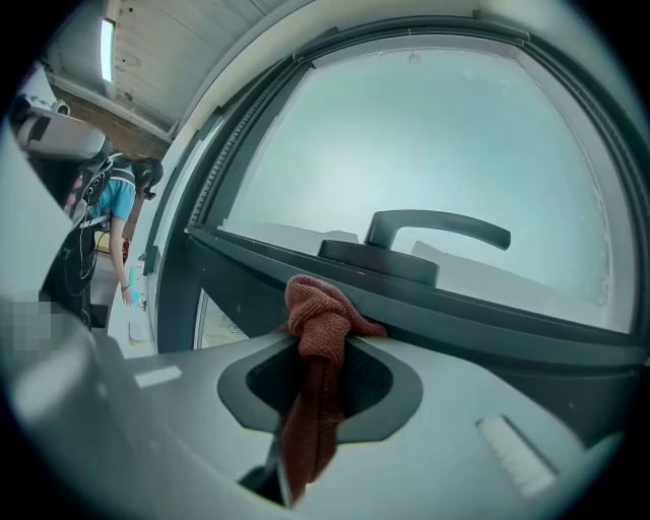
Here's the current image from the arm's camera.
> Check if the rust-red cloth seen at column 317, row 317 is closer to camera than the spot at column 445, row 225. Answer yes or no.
yes
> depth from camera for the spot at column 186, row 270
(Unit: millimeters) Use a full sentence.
The spot at column 186, row 270 has a depth from the camera of 296 millimeters.
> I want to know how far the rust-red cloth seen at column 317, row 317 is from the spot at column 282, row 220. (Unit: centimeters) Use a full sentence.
The rust-red cloth seen at column 317, row 317 and the spot at column 282, row 220 are 21 centimeters apart.
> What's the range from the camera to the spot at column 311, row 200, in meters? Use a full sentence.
The spot at column 311, row 200 lies at roughly 0.23 meters from the camera.
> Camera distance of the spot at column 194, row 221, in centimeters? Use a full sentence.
The camera sees the spot at column 194, row 221 at a depth of 30 centimeters.
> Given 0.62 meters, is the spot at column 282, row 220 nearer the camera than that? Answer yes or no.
yes
